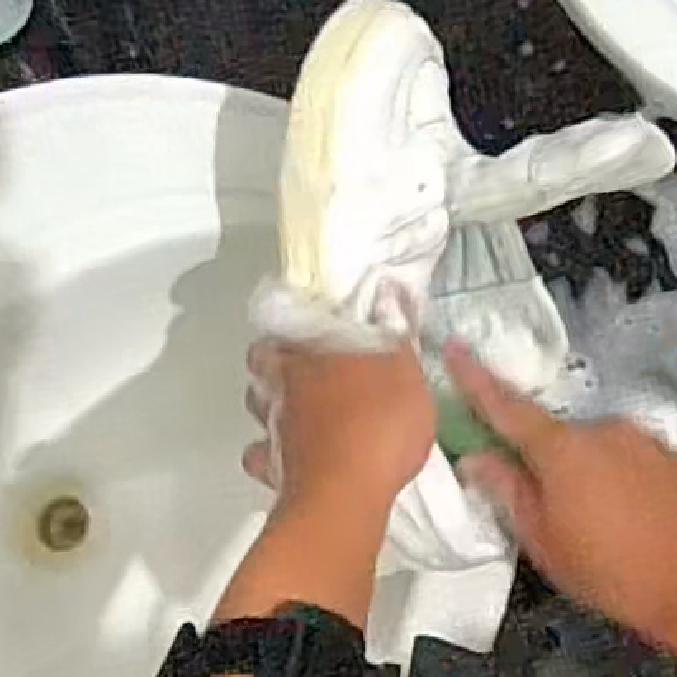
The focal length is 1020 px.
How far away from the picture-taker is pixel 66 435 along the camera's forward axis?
2.163 feet

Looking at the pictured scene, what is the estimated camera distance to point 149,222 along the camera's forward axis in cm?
57.2

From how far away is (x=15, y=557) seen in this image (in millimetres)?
648

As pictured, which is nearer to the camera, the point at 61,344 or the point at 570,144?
the point at 570,144

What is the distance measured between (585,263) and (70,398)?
0.325 metres

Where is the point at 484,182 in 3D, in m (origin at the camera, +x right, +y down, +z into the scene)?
(0.064, -0.068, 0.438)

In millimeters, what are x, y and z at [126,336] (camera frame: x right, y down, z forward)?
(-128, -2, 624)

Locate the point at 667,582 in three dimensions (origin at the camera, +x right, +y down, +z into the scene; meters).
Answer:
(0.125, 0.092, 0.387)

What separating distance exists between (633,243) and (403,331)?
191mm

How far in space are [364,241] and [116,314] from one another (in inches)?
7.93

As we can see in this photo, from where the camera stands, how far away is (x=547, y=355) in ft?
1.658

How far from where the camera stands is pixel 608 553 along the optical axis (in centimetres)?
40.3

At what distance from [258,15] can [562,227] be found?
240mm

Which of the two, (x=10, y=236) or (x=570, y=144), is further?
(x=10, y=236)

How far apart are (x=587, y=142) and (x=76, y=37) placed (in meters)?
0.360

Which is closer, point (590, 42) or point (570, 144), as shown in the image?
point (570, 144)

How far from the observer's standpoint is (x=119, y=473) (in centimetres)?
65.9

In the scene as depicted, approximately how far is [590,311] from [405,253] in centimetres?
14.4

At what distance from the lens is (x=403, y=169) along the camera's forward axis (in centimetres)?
45.9

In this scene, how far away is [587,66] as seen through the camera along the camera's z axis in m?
0.596

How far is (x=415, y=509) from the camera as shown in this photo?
453mm
